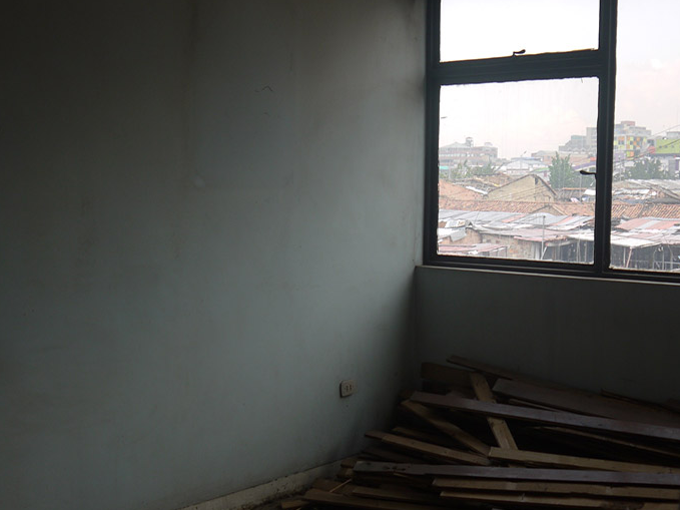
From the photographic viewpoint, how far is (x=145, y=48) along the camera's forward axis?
4.00 meters

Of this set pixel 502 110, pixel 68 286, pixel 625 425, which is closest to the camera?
pixel 68 286

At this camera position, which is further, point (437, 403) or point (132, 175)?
point (437, 403)

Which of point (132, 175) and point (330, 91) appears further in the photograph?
point (330, 91)

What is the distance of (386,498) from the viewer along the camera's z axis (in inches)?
178

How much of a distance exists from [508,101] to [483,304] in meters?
1.28

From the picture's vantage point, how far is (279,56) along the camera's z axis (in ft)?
15.3

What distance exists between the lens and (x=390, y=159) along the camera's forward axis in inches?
214

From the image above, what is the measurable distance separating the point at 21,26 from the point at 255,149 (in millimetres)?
1427

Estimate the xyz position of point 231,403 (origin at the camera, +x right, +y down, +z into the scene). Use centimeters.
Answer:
(-59, 81, 454)

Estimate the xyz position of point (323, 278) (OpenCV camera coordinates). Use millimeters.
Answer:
(-98, 139, 5034)

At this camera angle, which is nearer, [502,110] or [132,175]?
[132,175]

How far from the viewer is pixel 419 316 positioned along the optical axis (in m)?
5.69

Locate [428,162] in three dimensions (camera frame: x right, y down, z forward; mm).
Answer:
(589, -618, 5706)

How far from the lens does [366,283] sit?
5.32 metres

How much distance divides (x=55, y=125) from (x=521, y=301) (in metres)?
2.98

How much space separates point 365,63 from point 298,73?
0.58 m

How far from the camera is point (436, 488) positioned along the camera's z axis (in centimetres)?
440

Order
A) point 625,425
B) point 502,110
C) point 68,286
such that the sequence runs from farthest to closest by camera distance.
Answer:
point 502,110
point 625,425
point 68,286

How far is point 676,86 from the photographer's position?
477cm

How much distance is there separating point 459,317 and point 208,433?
191cm

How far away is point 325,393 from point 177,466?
114cm

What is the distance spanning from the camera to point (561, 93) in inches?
204
